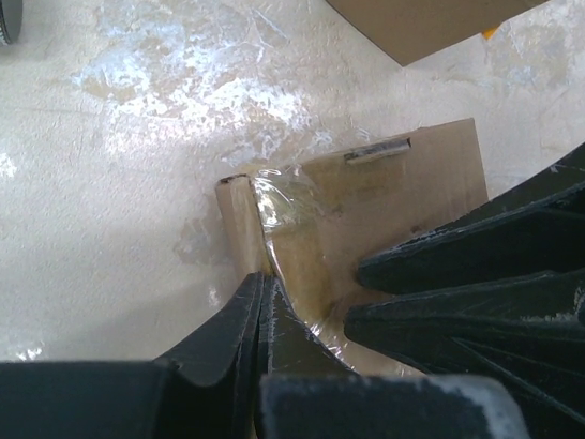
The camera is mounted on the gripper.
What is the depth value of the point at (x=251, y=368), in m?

0.080 metres.

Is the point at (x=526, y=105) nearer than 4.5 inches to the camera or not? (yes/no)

No.

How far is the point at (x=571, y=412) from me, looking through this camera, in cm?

10.2 centimetres.

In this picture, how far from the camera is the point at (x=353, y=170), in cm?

15.9 centimetres.

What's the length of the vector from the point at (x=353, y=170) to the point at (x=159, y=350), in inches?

4.7 inches.

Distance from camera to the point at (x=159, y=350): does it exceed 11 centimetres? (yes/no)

Yes.

